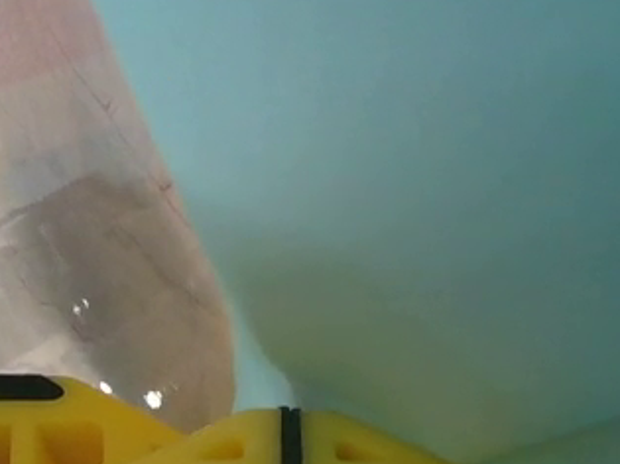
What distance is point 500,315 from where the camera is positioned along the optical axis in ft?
0.209

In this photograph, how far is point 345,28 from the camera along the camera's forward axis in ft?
0.203

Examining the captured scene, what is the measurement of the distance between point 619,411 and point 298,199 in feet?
0.115

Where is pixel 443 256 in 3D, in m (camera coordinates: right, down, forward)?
(0.011, 0.002, 0.066)

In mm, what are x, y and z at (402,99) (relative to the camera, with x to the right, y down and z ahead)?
(7, -11, 61)

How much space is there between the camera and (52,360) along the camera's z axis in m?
0.199

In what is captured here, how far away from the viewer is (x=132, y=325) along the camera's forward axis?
0.137m

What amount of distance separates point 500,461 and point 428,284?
0.059ft

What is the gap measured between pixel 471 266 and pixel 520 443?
17 millimetres

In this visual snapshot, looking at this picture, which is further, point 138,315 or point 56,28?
point 138,315

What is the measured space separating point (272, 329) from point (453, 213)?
0.038 m

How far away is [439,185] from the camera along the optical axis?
62 mm

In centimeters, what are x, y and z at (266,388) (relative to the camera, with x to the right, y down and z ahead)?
(-0.6, 2.0, 10.2)

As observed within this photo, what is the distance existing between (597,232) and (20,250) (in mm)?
151

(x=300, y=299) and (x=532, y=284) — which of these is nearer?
(x=532, y=284)

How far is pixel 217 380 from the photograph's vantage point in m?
0.118

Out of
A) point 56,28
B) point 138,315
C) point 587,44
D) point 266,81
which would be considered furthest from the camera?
point 138,315

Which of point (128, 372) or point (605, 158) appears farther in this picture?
point (128, 372)

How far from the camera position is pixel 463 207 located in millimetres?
61

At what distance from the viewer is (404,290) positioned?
71mm

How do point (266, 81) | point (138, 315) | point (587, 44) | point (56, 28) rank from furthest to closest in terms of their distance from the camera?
point (138, 315) > point (56, 28) > point (266, 81) > point (587, 44)

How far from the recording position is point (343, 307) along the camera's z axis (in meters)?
0.081
